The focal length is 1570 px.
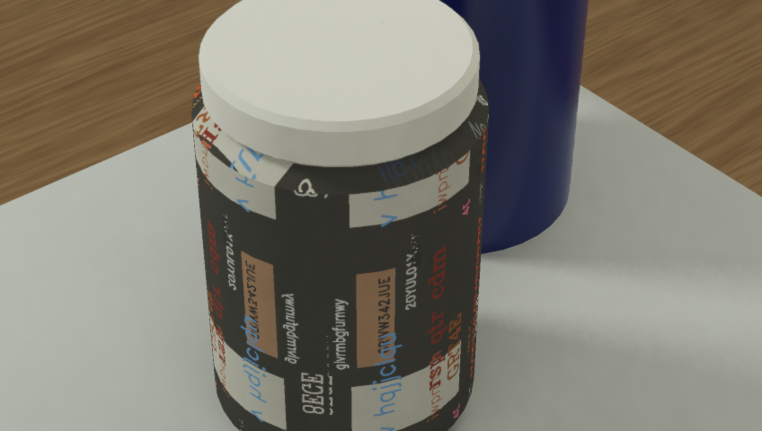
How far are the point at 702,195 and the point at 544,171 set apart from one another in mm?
74

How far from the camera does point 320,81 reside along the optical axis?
42.2 centimetres

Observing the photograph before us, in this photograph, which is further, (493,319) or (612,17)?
(612,17)

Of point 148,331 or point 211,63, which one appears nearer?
point 211,63

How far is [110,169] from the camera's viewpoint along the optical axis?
611 millimetres

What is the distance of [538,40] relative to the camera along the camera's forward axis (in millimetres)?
522

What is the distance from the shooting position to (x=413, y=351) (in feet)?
1.508

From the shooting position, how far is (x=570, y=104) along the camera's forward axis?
1.828 feet

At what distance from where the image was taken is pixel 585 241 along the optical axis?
57.7 cm

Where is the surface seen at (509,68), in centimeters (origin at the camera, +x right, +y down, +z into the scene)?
(4.3, -4.9, 52.3)

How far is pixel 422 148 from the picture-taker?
41.9cm

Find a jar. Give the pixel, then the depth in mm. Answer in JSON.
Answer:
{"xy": [341, 212], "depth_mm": 419}

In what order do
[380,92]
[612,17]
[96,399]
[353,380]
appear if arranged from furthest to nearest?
[612,17]
[96,399]
[353,380]
[380,92]

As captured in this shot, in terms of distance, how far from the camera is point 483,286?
1.828 feet

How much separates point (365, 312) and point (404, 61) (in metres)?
0.072

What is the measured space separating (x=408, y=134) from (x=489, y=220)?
15.4 cm

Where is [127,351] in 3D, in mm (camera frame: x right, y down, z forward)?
(-86, 46, 531)

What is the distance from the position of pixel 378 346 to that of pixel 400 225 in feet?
0.142
